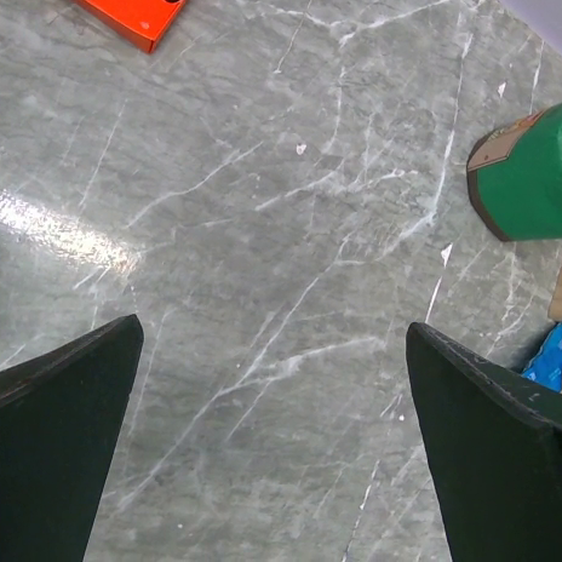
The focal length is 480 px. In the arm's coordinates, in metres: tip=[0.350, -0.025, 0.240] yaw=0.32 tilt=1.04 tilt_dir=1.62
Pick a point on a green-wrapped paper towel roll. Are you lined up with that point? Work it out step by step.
Green-wrapped paper towel roll: at (560, 175)
Going straight down, the gripper lands at: (159, 324)
Gap right in the image ≈ 0.292 m
Gap up in the image ≈ 0.122 m
Image right, in the arm's axes = (cos(yaw), sin(yaw)) = (cos(0.32), sin(0.32)) = (0.949, 0.315)
Image up, in the arm's axes = (-sin(yaw), cos(yaw)) = (-0.315, 0.949)
Move = gap right × image right + gap up × image up = 0.292 × (0.949, 0.315) + 0.122 × (-0.315, 0.949) = (0.239, 0.208) m
New position = tip + move = (0.350, -0.025) + (0.239, 0.208) = (0.589, 0.183) m
Length of the move = √(0.239² + 0.208²) = 0.317 m
Lined up (within 0.02 m)? 0.317 ≥ 0.02, so no
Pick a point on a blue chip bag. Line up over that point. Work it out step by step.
Blue chip bag: at (554, 368)
Going straight down, the gripper lands at: (159, 324)
Gap right in the image ≈ 0.368 m
Gap up in the image ≈ -0.041 m
Image right, in the arm's axes = (cos(yaw), sin(yaw)) = (cos(0.32), sin(0.32)) = (0.949, 0.315)
Image up, in the arm's axes = (-sin(yaw), cos(yaw)) = (-0.315, 0.949)
Move = gap right × image right + gap up × image up = 0.368 × (0.949, 0.315) + (-0.041) × (-0.315, 0.949) = (0.362, 0.077) m
New position = tip + move = (0.350, -0.025) + (0.362, 0.077) = (0.712, 0.052) m
Length of the move = √(0.362² + 0.077²) = 0.370 m
Lined up already (within 0.02 m)? 0.370 ≥ 0.02, so no
